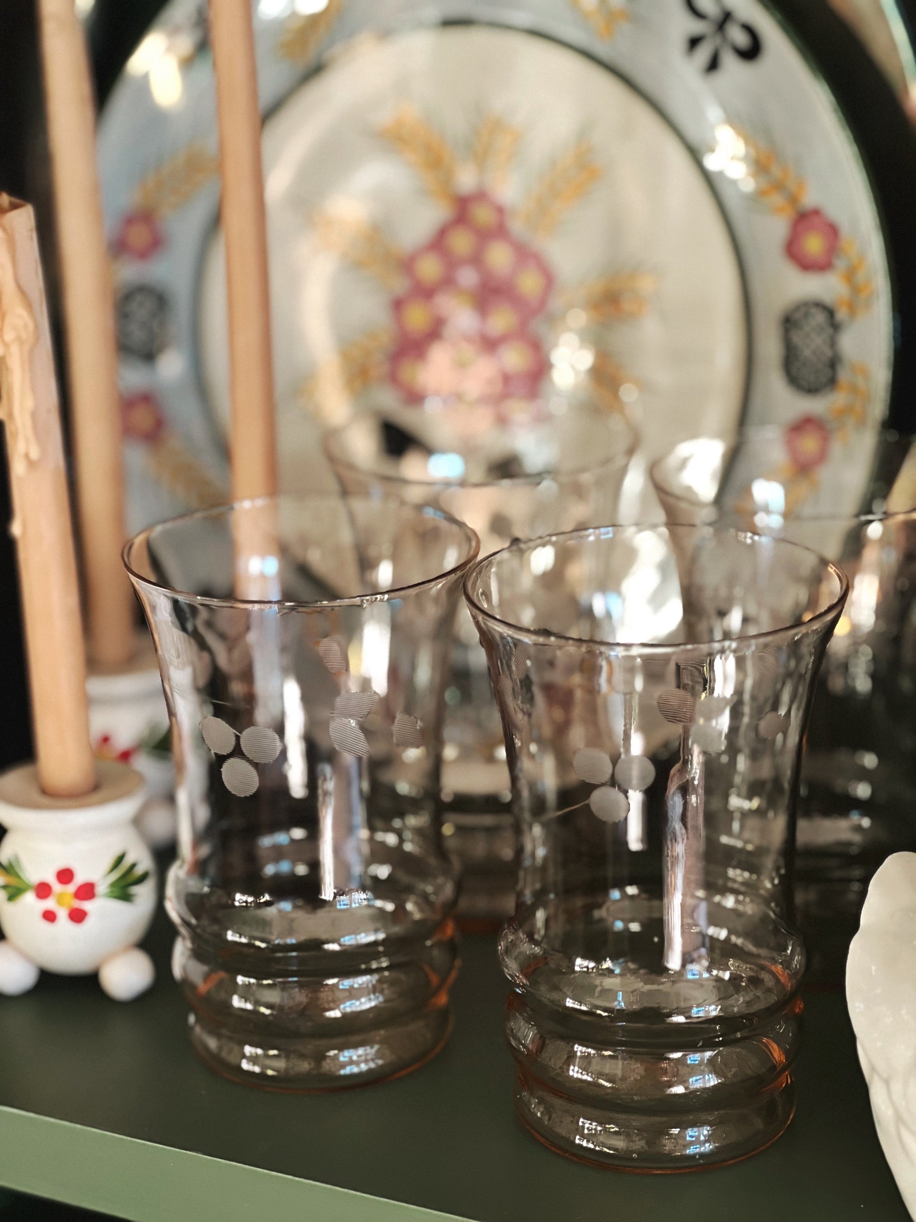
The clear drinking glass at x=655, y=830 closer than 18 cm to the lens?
nope
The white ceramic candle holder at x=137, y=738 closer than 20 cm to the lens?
nope
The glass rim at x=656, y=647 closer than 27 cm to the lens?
nope
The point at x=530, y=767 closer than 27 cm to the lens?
nope
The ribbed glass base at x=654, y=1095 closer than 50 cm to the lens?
yep
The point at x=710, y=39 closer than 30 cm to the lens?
nope
